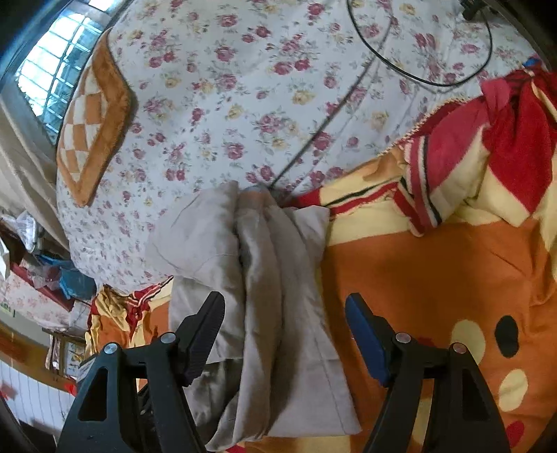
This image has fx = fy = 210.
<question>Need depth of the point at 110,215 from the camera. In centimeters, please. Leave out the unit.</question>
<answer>43.3</answer>
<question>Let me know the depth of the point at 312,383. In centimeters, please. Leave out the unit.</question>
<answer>13.0</answer>
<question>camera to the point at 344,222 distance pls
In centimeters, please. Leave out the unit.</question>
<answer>24.5</answer>
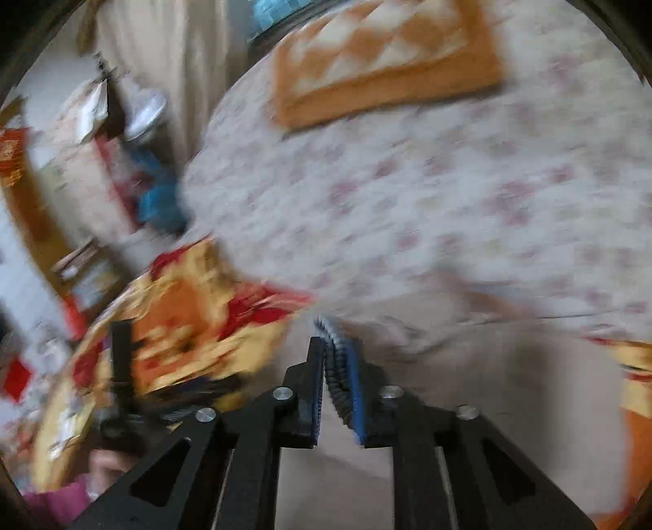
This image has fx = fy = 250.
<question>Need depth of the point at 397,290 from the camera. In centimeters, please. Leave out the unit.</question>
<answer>34.7</answer>
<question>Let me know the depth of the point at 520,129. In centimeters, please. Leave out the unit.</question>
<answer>20.6</answer>
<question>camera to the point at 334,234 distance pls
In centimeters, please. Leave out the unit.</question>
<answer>39.8</answer>
